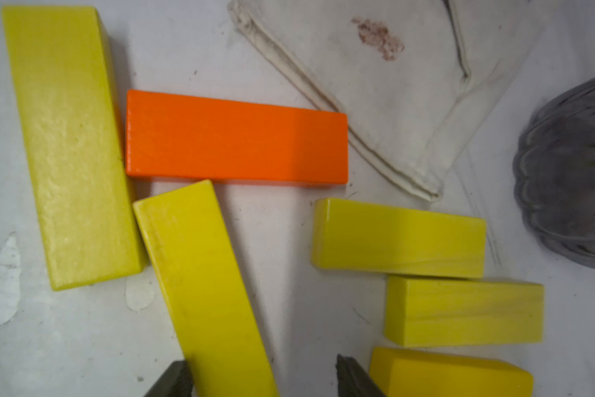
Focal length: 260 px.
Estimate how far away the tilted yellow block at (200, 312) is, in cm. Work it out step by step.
True size ≈ 2.9 cm
Endpoints: (172, 322), (248, 297)
Apparent size = √((248 - 172)² + (322 - 297)²) = 80 px
Distance = focal length · true size / apparent size = 260 · 2.9 / 80 = 9.4 cm
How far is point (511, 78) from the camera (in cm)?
16.1
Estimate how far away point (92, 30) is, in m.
0.09
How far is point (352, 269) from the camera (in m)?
0.12
